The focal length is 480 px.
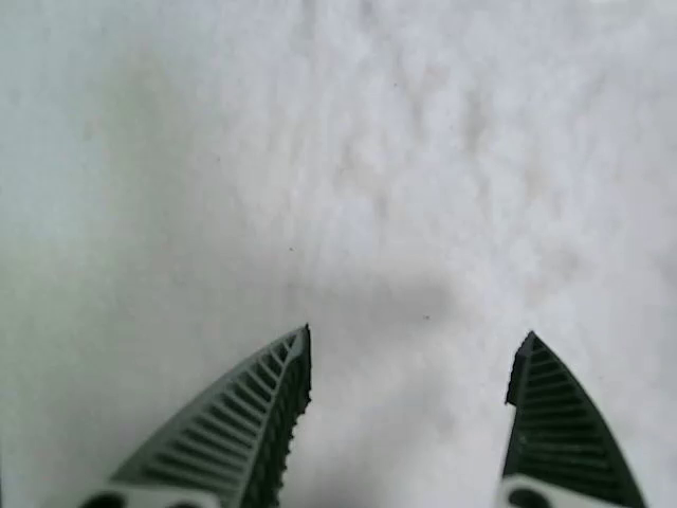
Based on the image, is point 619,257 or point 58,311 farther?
point 58,311

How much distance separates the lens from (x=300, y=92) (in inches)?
5.70

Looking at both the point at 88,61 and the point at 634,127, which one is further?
the point at 88,61

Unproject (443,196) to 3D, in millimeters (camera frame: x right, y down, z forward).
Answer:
(33, -15, 138)

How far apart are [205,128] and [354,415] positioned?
0.098 m

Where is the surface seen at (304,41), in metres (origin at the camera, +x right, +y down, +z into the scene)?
(-0.007, -0.062, 0.145)

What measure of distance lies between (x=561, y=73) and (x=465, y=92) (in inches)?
1.01

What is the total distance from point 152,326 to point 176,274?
1.8cm

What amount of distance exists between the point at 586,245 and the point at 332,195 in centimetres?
7.2

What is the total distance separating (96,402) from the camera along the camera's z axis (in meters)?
0.153

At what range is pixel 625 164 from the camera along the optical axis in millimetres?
130

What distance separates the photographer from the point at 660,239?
129 millimetres

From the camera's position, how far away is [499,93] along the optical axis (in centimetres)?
13.5

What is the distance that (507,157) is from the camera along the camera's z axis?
13.5 centimetres

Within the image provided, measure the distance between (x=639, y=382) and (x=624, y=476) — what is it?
6.1 cm

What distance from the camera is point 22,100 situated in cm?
16.0

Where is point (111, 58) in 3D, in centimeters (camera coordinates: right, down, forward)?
(-7.0, -6.1, 15.5)

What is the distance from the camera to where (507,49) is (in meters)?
0.135

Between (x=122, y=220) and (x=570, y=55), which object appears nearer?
(x=570, y=55)

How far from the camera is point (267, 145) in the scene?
0.481 feet

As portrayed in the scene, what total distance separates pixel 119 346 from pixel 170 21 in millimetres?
104
